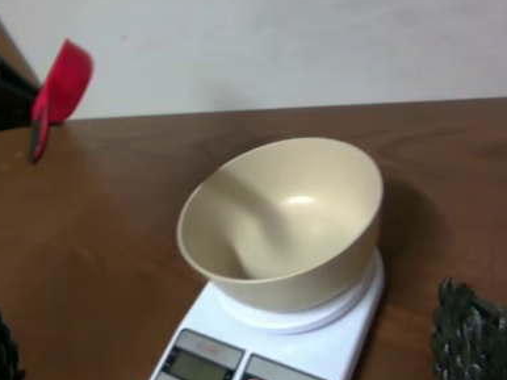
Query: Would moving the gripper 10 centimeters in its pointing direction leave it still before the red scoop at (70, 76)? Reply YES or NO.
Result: YES.
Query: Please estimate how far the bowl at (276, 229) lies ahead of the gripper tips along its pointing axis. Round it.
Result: 28 centimeters.
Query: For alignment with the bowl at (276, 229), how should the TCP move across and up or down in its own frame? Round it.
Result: Right 6 centimeters; down 14 centimeters.
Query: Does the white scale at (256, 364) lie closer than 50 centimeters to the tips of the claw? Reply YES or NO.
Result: YES.
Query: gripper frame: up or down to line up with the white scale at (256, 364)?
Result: Down.
